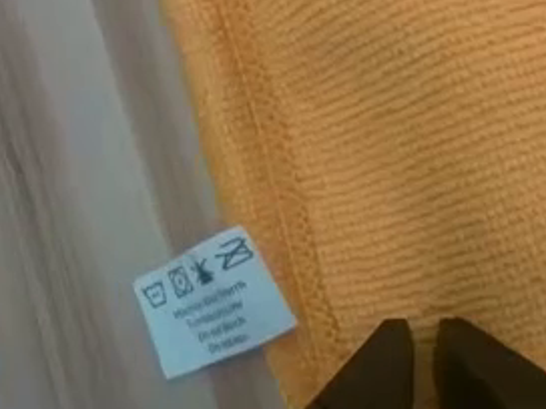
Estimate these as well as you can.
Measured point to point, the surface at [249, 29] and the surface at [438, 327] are 6.5 centimeters apart.
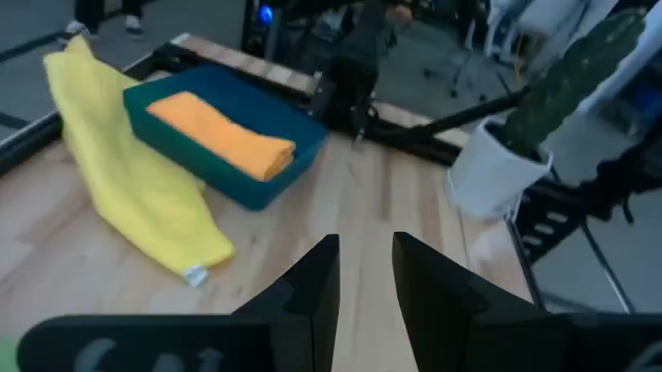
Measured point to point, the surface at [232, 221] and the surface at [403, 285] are 38.4 centimeters apart.
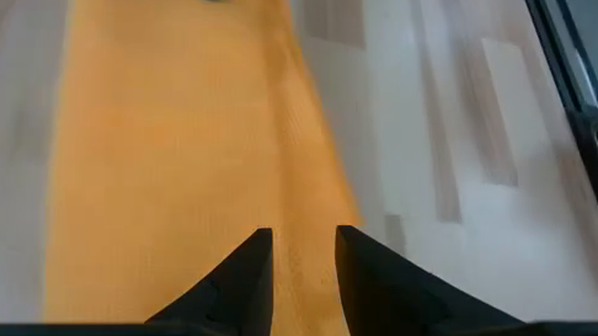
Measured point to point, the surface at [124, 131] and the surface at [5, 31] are 6.9 centimeters apart.
